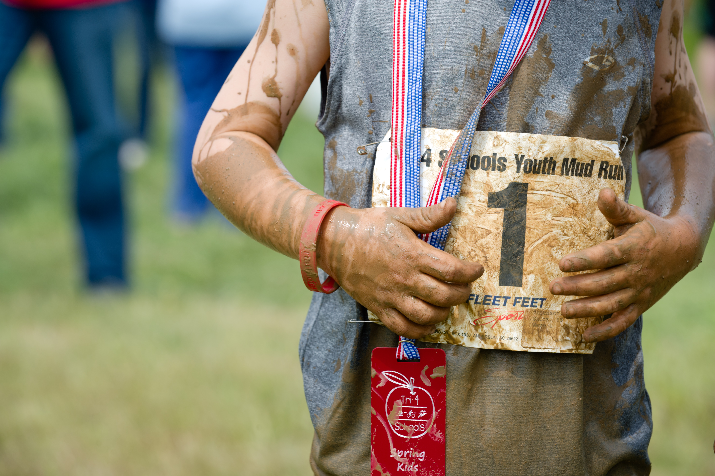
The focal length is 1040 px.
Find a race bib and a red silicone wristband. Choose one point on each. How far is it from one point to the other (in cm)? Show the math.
Race bib: at (516, 230), depth ≈ 84.2 cm
Red silicone wristband: at (311, 248), depth ≈ 81.7 cm
Offset in the image plane ≈ 16.5 cm
Depth offset = 84.2 − 81.7 = 2.5 cm
Total distance = √(offset in the image plane² + depth offset²) = √(16.5² + 2.5²) = 16.7 cm
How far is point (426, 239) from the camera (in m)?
0.828
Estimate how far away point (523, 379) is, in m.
0.853
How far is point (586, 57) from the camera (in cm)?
85.3
